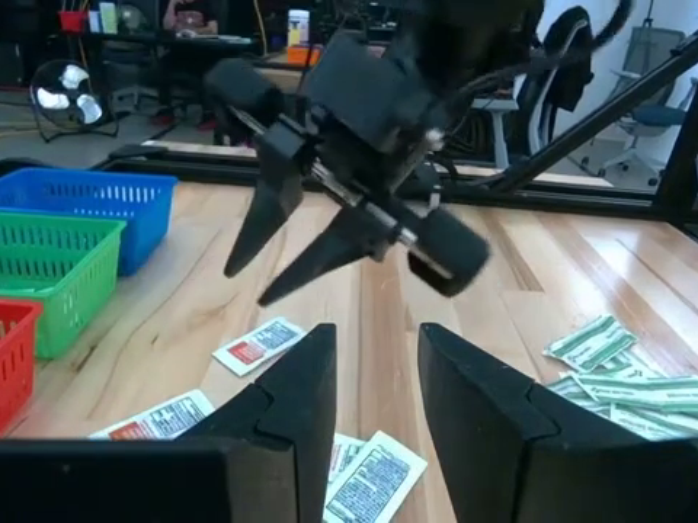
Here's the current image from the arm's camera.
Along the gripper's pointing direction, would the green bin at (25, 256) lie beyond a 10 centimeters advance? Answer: yes
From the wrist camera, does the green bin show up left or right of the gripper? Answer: left
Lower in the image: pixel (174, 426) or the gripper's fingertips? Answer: pixel (174, 426)
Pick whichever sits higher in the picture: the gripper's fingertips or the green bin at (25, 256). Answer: the green bin at (25, 256)
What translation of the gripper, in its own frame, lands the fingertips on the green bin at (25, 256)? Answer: left: 25.7 centimeters, down: 6.3 centimeters, forward: 25.1 centimeters
